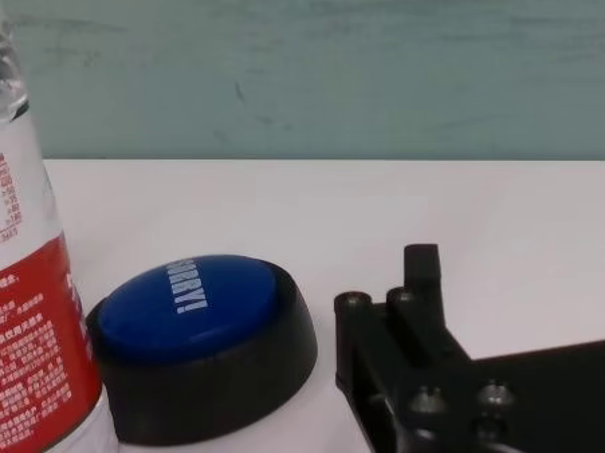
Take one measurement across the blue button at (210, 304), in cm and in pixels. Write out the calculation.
True span ≈ 6.2 cm
Edge pixels: (101, 331), (276, 288)
Span in pixels = √((276 - 101)² + (331 - 288)²) = 180 px
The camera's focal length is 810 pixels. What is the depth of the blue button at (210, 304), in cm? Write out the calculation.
Depth = focal length × true span / span in pixels = 810 × 6.2 / 180 = 27.9 cm
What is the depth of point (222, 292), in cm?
29.5
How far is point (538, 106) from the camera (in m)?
0.486
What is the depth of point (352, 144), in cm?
52.8
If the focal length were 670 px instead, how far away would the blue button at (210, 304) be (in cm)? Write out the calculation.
Depth = focal length × true span / span in pixels = 670 × 6.2 / 180 = 23.1 cm
